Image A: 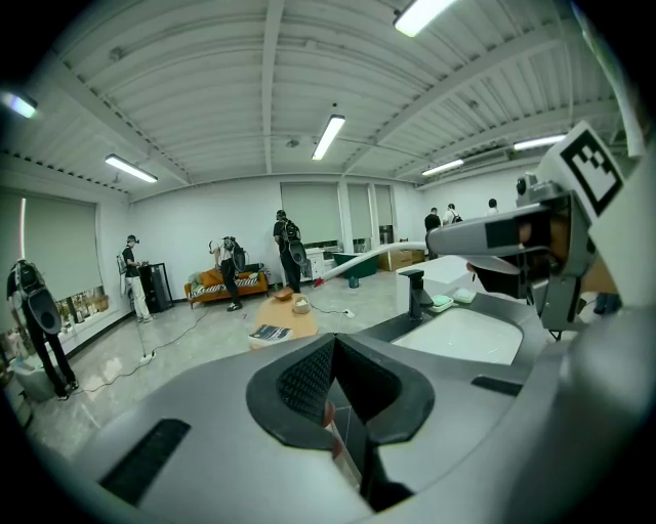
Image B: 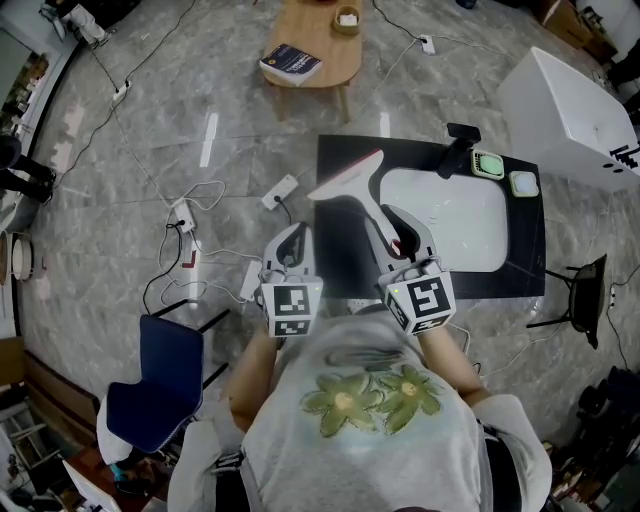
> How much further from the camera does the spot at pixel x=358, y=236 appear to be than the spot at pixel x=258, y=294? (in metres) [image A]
1.17 m
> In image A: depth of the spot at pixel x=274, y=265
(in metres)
3.39 m
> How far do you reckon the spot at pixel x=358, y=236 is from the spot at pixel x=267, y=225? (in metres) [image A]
2.37 m
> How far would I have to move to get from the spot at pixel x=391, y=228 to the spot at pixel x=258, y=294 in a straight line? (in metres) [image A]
4.07 m
